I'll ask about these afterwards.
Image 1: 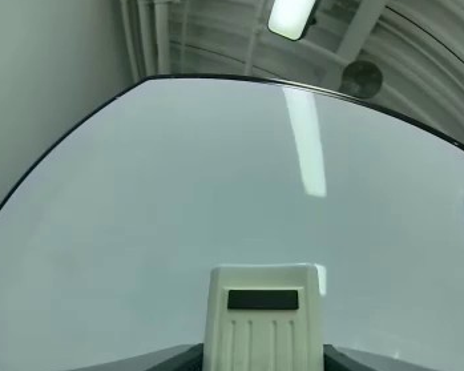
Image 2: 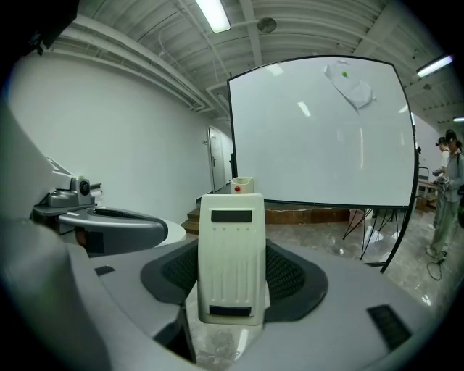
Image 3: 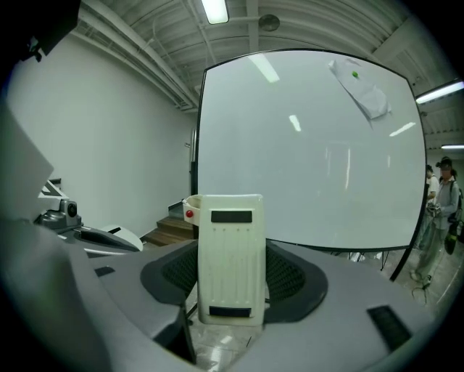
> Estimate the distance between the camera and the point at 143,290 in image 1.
4.9 in
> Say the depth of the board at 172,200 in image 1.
7.1 in
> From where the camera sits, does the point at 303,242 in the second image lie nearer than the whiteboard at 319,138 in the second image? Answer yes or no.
No
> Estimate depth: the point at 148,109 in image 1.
13.5 in
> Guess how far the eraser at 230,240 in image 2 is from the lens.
3.0 in
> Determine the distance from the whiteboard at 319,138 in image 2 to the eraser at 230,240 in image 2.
25.7 in
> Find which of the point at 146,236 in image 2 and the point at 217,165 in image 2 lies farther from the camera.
The point at 217,165 in image 2
